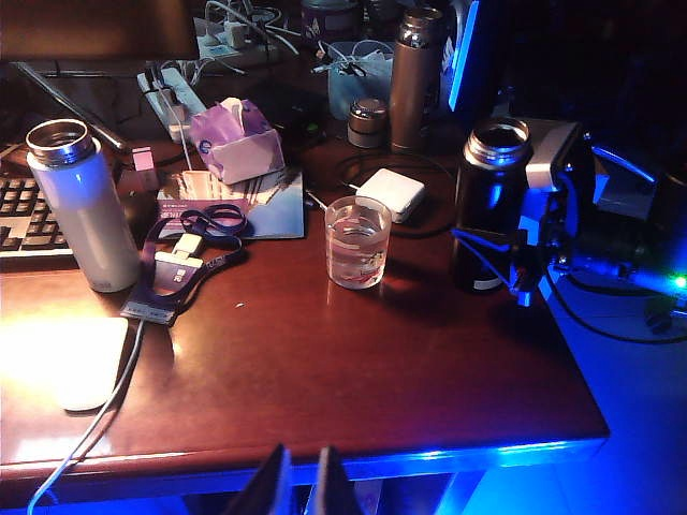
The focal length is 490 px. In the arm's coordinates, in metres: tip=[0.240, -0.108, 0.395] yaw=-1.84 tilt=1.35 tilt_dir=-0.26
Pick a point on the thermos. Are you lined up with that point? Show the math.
Thermos: at (485, 216)
Going straight down, the gripper lands: below the image
Gap right in the image ≈ 0.129 m
Gap up in the image ≈ 0.332 m
Image right, in the arm's axes = (cos(yaw), sin(yaw)) = (cos(-1.84), sin(-1.84)) = (-0.266, -0.964)
Image up, in the arm's axes = (-sin(yaw), cos(yaw)) = (0.964, -0.266)
Move = gap right × image right + gap up × image up = 0.129 × (-0.266, -0.964) + 0.332 × (0.964, -0.266) = (0.286, -0.213) m
New position = tip + move = (0.240, -0.108) + (0.286, -0.213) = (0.526, -0.321) m
Length of the move = √(0.286² + (-0.213)²) = 0.357 m
Lined up (within 0.02 m)? 0.357 ≥ 0.02, so no
